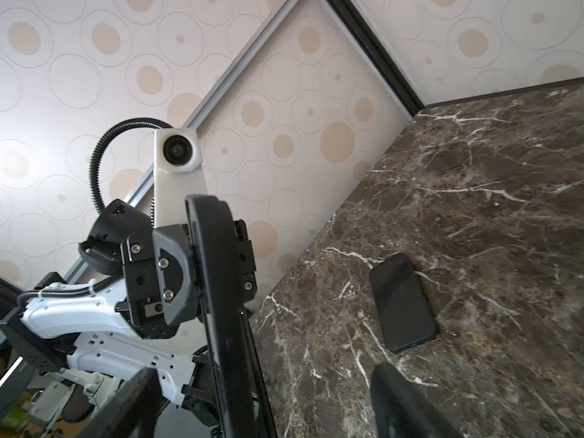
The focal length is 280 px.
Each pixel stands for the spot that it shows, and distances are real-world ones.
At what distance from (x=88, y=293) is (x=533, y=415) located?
1.643ft

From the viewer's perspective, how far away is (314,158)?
0.782 metres

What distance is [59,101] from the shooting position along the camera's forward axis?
0.573m

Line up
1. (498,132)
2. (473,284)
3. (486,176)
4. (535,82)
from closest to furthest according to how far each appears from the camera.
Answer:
1. (473,284)
2. (486,176)
3. (498,132)
4. (535,82)

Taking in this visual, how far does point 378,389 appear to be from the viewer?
0.299 feet

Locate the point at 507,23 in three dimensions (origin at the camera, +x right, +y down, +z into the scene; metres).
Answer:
(0.364, -0.312, 0.511)

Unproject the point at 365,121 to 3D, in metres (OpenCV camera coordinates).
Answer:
(0.203, -0.256, 0.804)

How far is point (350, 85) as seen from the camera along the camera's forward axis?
0.771 m

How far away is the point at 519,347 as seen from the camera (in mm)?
313

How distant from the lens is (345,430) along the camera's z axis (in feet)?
1.258

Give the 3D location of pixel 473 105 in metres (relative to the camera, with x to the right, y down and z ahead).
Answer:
(0.373, -0.220, 0.616)

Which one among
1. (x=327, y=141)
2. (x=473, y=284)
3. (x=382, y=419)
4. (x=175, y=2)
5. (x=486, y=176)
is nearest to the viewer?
(x=382, y=419)

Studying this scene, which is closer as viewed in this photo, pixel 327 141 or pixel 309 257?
pixel 309 257

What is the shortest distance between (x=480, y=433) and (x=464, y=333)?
9.9 cm

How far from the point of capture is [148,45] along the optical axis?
0.606 meters

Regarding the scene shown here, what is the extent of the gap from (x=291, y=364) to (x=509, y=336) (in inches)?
13.67

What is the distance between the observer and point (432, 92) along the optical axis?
2.462ft

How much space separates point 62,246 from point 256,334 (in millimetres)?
522

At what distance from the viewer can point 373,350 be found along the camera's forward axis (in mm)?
429

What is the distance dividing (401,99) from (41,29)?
0.872m

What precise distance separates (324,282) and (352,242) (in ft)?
0.345

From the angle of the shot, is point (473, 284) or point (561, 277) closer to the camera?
point (561, 277)

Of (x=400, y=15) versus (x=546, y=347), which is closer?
(x=546, y=347)
